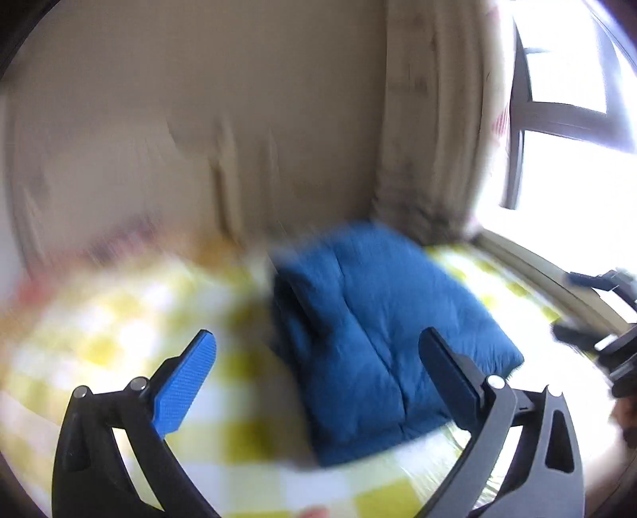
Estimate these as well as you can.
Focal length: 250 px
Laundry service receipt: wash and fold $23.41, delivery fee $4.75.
Compare the depth of the yellow-and-white checked bed at pixel (120, 343) and the spot at pixel (382, 331); which is closer to the camera? Use a full sentence.
Answer: Between the yellow-and-white checked bed at pixel (120, 343) and the spot at pixel (382, 331), the one more in the foreground is the spot at pixel (382, 331).
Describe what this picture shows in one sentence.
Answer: A black gripper with its jaws apart reaches toward a folded blue quilted item lying on a yellow-and-white checked bed beside a curtained window.
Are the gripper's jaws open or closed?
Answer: Open
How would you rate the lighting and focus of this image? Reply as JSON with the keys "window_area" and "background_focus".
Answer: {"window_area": "overexposed", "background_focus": "blurry"}
Q: distance between the yellow-and-white checked bed at pixel (120, 343) and the spot at pixel (382, 331)? Use a full sentence.
Answer: The spot at pixel (382, 331) lies at a distance from the yellow-and-white checked bed at pixel (120, 343) of about 356mm.
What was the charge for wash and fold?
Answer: $23.41
Say the depth of point (246, 342). Use a full sentence.
Answer: From where the picture was taken, point (246, 342) is about 333mm away.
